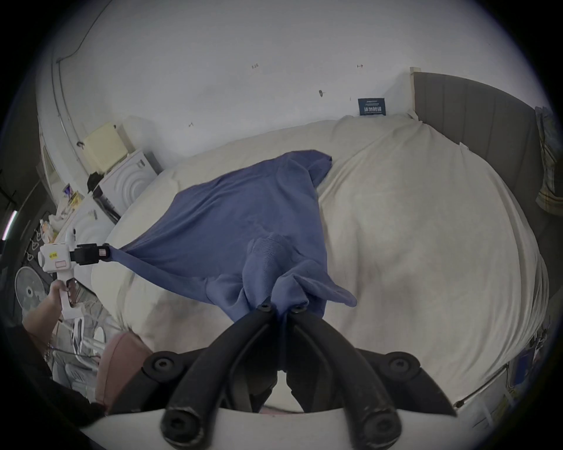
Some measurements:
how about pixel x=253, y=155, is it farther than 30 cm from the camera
Yes.
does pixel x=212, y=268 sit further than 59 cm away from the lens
No.
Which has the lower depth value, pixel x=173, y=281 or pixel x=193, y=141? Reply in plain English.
The closer one is pixel x=173, y=281.
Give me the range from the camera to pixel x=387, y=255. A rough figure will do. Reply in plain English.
Somewhere near 23 cm.
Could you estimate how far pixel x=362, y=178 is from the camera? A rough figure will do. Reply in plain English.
Roughly 36 cm.
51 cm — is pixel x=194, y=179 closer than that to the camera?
No.
